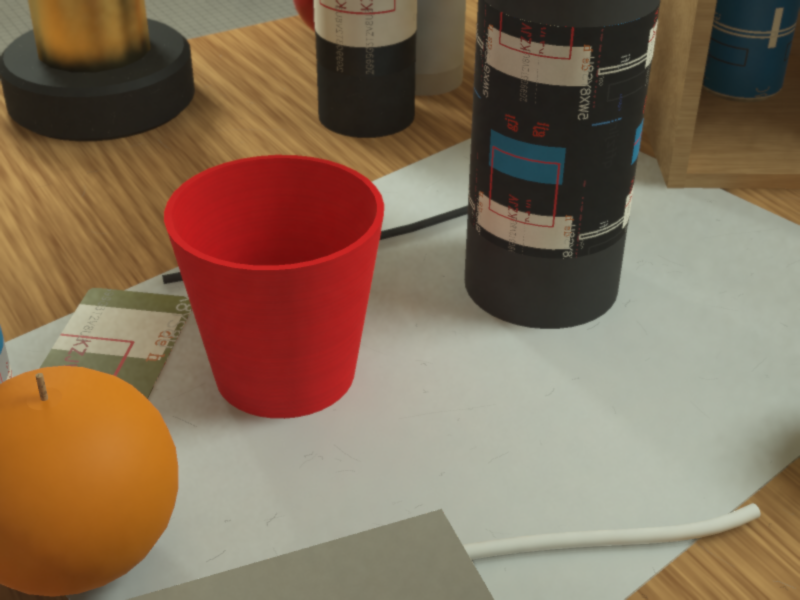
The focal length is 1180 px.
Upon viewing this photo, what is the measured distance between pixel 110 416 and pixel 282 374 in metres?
0.098

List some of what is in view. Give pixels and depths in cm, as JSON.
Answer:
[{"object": "cup", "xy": [278, 312], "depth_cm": 45.5}]

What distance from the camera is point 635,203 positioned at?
64.5cm

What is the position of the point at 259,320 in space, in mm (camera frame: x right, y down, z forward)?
(-55, 8, 458)

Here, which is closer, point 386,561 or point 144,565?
point 386,561

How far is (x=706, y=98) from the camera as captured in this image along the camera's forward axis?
28.70 inches

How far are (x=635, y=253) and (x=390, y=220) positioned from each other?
13.0cm

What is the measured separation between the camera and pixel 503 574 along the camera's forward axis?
0.432 m

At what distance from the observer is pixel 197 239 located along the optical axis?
0.498 metres

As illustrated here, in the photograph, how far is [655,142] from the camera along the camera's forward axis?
0.688 metres

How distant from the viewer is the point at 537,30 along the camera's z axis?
469 millimetres

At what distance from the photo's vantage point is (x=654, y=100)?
27.22 inches

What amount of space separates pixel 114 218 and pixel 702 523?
0.350 m

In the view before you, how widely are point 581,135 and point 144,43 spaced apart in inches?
13.05

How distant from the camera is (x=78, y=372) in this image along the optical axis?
0.412m

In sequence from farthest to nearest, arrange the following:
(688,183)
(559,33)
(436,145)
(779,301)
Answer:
(436,145), (688,183), (779,301), (559,33)

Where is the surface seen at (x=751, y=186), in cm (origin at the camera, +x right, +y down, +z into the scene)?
(19.7, -6.4, 65.8)

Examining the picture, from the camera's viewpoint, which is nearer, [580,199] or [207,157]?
[580,199]
